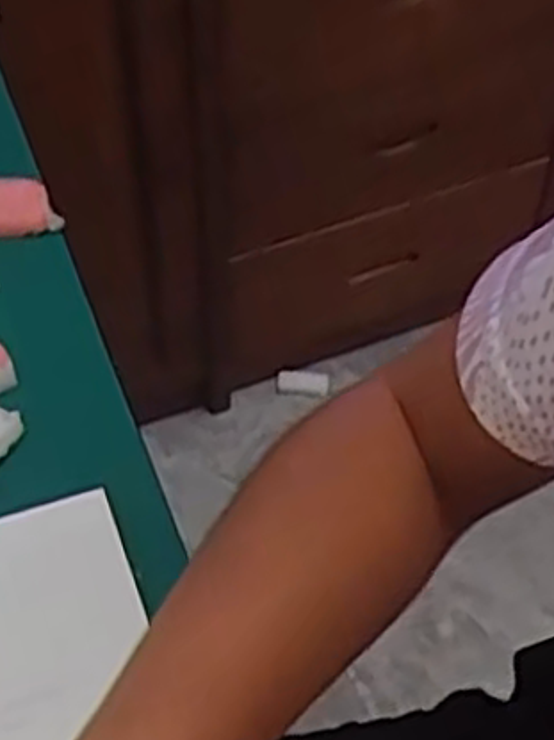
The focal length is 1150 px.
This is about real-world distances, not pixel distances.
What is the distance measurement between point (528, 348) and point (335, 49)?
760mm

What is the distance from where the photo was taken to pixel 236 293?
48.18 inches

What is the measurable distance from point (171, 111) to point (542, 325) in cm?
68.9

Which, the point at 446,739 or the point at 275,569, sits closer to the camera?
the point at 275,569

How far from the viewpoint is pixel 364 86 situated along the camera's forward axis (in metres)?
1.117

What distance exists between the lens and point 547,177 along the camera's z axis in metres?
1.301

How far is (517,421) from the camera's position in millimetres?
367

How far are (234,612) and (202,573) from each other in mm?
28

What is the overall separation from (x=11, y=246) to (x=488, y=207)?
0.849 meters

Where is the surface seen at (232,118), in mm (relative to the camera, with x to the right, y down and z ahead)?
(-42, -221, 1049)

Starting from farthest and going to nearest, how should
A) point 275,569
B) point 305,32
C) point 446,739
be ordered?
point 305,32
point 446,739
point 275,569

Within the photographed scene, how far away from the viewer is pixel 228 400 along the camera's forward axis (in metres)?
1.382

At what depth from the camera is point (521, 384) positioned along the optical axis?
1.187 feet

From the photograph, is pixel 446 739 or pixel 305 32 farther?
pixel 305 32

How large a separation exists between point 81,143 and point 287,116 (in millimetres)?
244

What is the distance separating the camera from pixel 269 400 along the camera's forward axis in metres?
1.387

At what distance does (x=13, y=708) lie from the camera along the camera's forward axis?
385mm

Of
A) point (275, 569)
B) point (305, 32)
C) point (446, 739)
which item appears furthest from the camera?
point (305, 32)

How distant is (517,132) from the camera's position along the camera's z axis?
1.252 meters

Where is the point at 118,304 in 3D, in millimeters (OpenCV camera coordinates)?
(-153, -63, 1104)

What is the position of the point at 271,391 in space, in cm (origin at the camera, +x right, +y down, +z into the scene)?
(-0.8, 2.7, 139.1)

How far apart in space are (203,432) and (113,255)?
13.43 inches
